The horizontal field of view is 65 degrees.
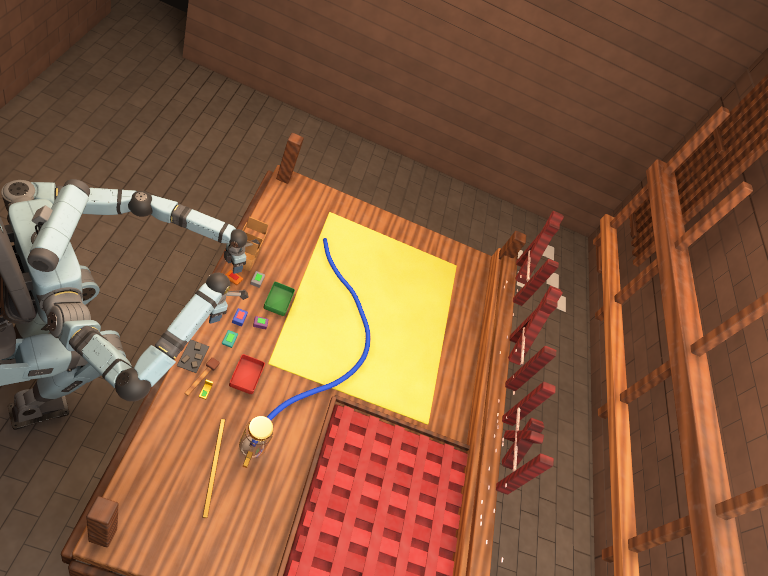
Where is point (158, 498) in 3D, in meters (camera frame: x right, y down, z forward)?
(-0.759, 0.709, 2.042)

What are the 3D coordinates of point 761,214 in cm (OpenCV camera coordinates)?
(192.9, -37.6, 310.0)

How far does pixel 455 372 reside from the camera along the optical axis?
109.54 inches

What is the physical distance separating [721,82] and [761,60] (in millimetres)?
245

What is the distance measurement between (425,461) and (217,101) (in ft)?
10.216

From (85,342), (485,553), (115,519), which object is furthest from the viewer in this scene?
(485,553)

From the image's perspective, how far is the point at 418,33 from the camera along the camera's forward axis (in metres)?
3.991

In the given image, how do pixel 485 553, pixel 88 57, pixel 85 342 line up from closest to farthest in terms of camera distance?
pixel 85 342 → pixel 485 553 → pixel 88 57

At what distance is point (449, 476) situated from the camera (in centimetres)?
241.8

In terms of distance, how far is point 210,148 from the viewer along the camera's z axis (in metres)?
4.063

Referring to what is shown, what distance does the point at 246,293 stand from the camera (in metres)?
2.071

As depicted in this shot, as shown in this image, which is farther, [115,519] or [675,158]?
[675,158]

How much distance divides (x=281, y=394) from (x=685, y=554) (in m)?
1.936

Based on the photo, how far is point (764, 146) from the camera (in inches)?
109.87

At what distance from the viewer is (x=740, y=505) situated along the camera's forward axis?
158.2 cm

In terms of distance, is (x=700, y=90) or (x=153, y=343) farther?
(x=700, y=90)

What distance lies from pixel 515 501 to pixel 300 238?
184.9 centimetres

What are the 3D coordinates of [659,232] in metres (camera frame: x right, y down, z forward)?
(1.103, -0.222, 2.430)

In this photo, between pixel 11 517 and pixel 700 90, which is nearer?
pixel 11 517

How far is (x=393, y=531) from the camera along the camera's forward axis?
87.63 inches

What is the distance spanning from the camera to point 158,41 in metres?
4.507

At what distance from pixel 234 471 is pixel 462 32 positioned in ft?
10.108

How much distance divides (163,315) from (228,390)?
108.7cm
